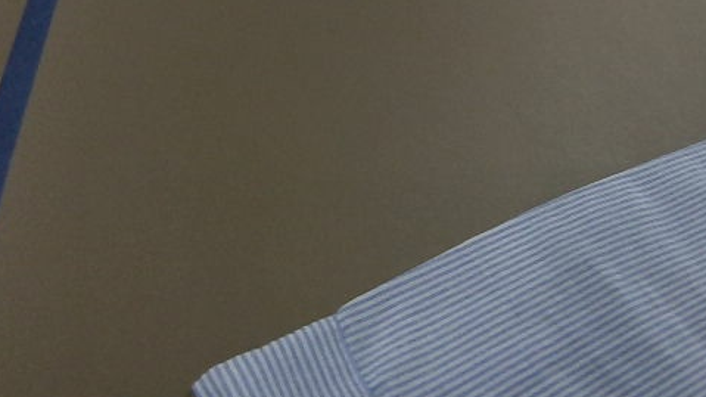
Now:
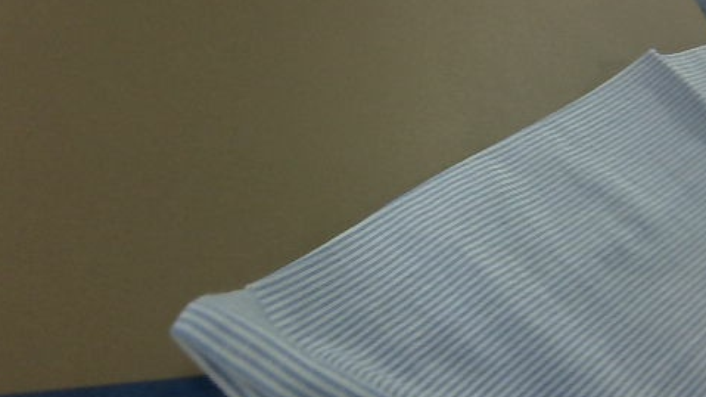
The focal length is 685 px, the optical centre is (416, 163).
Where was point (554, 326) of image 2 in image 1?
[690, 360]
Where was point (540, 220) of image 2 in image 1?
[678, 249]
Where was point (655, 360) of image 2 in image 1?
out of view
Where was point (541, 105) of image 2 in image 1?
[683, 132]
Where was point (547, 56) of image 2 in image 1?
[690, 84]
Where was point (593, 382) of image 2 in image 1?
out of view
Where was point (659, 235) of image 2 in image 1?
out of view
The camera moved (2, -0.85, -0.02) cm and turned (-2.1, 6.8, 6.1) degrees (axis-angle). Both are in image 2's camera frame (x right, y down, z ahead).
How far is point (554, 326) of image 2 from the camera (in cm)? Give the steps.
In image 1: (690, 360)
Lens distortion: small
With the camera's turn undone = (690, 360) rotated by (2.1, -6.8, -6.1) degrees = (615, 301)
Disparity in x = 615 - 554 = 61 px
Pixels from centre = 615 - 416 = 199 px
Depth = (focal length · move right - pixels from centre · move ahead) / disparity = (685 · 2 - 199 · (-0.02)) / 61 = (1370 - (-3.98)) / 61 = 1373.98 / 61 = 22.5 cm
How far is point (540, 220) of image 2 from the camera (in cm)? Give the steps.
In image 1: (678, 249)
Lens distortion: small
With the camera's turn undone = (678, 249) rotated by (2.1, -6.8, -6.1) degrees = (594, 198)
Disparity in x = 594 - 540 = 54 px
Pixels from centre = 594 - 416 = 178 px
Depth = (focal length · move right - pixels from centre · move ahead) / disparity = (685 · 2 - 178 · (-0.02)) / 54 = (1370 - (-3.56)) / 54 = 1373.56 / 54 = 25.4 cm
